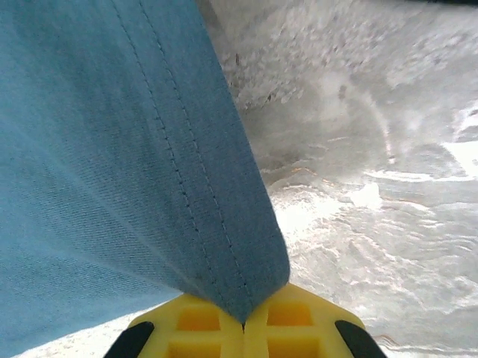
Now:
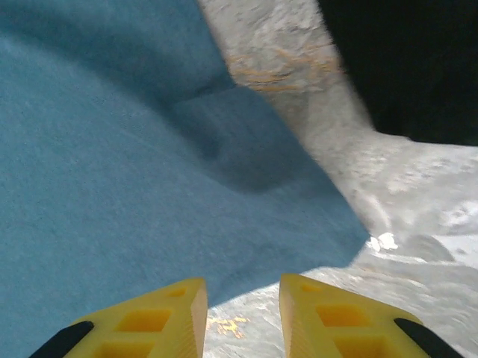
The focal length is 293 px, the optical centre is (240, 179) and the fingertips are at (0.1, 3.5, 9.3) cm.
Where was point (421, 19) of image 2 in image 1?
out of view
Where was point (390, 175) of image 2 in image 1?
[389, 62]
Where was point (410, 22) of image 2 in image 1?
out of view
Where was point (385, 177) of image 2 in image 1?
[382, 66]
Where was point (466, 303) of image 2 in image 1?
[475, 226]
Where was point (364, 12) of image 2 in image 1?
out of view
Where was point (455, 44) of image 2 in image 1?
out of view
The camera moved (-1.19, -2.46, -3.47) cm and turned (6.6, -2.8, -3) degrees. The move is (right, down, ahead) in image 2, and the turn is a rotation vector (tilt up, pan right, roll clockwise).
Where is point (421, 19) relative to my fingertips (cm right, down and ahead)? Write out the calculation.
In image 1: out of view, so can't triangulate
Depth by eye ≈ 11.3 cm
Right of the camera ≈ 7.1 cm
Down from the camera ≈ -6.3 cm
Offset = (right, down, depth) - fingertips = (7.1, -6.3, 11.3) - (0.1, 3.5, 9.3) = (7.0, -9.8, 2.0) cm
Between the fingers? no
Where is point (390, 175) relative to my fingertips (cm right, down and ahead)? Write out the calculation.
In image 1: (389, 62)
Lens distortion: small
Without the rotation = (389, 62) rotated by (-6.6, 2.8, 3) degrees = (407, 105)
Shift in y = 105 - 175 = -70 px
Pixels from centre = 105 - 179 = -74 px
Depth = (focal length * move down - pixels from centre * move ahead) / shift = (293 * (-2.46) - (-74) * (-3.47)) / (-70) = (-720.78 - 256.78) / (-70) = -977.56 / (-70) = 14.0 cm
Right of the camera = (x - centre x) * depth / focal length = (390 - 240) * 14.0 / 293 = 7.2 cm
Down from the camera = (y - centre y) * depth / focal length = (175 - 179) * 14.0 / 293 = -0.2 cm
Offset = (right, down, depth) - fingertips = (7.2, -0.2, 14.0) - (0.1, 3.5, 9.3) = (7.1, -3.7, 4.7) cm
Between the fingers? no
